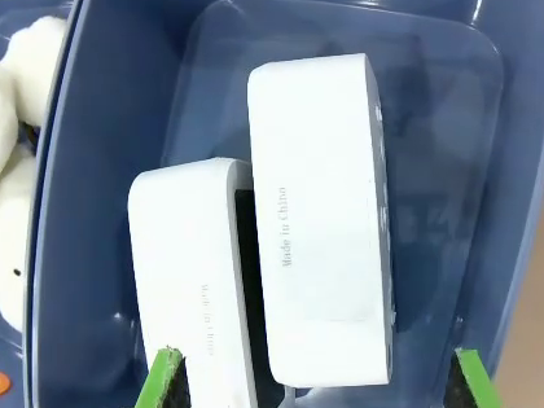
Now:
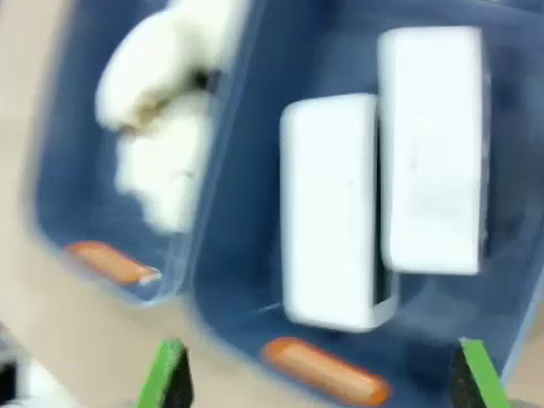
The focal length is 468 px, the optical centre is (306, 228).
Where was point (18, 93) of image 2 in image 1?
out of view
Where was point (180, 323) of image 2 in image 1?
out of view
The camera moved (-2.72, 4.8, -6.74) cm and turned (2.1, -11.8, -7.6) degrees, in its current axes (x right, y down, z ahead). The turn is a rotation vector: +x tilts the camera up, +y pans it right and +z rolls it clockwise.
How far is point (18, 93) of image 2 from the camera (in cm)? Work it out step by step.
In image 1: out of view, so can't triangulate
Depth by eye ≈ 56.4 cm
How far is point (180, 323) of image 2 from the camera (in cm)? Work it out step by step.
In image 1: out of view, so can't triangulate
Depth by eye ≈ 42.6 cm
